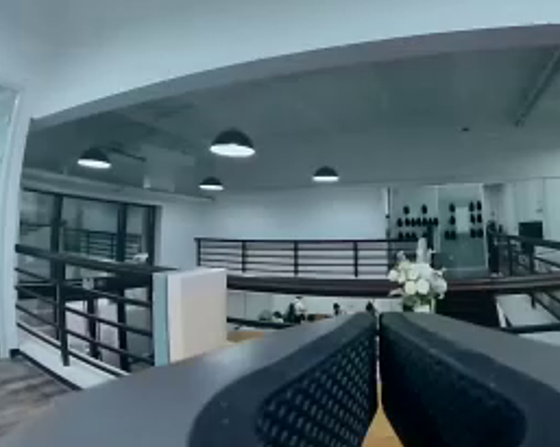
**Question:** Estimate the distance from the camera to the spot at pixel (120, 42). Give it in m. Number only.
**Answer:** 2.28

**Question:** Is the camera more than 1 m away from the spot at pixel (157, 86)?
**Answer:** Yes

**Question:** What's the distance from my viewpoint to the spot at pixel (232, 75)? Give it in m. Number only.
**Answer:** 1.85

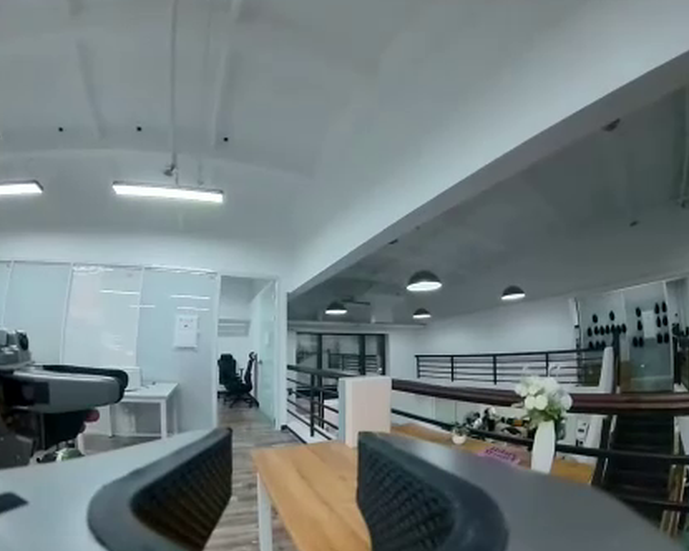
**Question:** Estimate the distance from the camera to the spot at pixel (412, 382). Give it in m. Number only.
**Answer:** 1.60

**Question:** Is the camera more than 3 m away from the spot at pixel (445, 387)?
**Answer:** No

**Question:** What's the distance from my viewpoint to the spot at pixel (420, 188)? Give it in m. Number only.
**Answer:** 1.66

